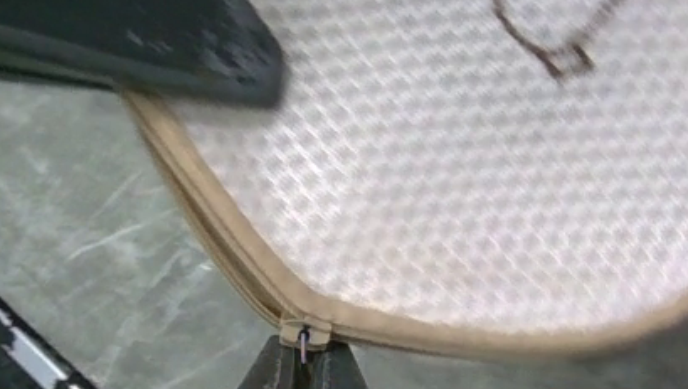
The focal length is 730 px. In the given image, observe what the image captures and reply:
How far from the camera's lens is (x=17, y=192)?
0.321 meters

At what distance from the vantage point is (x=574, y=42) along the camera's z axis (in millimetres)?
153

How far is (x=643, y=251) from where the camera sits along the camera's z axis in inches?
5.88

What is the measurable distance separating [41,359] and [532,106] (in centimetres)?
22.8

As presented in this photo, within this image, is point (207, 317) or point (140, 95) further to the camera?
point (207, 317)

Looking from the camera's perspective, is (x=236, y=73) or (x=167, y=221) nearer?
(x=236, y=73)

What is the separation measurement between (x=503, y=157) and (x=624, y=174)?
0.026 meters

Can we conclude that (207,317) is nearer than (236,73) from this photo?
No

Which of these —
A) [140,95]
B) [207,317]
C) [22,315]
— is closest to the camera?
[140,95]

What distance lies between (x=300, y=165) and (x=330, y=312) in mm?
31

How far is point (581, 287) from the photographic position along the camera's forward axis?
147 mm

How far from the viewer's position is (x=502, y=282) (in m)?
0.145

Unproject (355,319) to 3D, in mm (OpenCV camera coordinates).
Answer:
(2, 24, 137)

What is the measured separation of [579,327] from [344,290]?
4.8 cm

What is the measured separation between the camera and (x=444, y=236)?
0.481 ft

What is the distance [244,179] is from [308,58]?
29 millimetres

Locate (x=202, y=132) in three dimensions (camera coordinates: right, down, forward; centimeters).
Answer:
(-2.8, -1.2, 14.6)

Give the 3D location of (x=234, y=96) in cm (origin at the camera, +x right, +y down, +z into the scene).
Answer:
(-2.1, -1.9, 14.5)

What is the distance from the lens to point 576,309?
0.476 feet

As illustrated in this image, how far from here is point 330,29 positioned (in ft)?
0.503

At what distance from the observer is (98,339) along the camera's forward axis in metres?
0.286

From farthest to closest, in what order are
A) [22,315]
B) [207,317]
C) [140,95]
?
[22,315]
[207,317]
[140,95]

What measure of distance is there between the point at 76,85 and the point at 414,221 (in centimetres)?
7.0
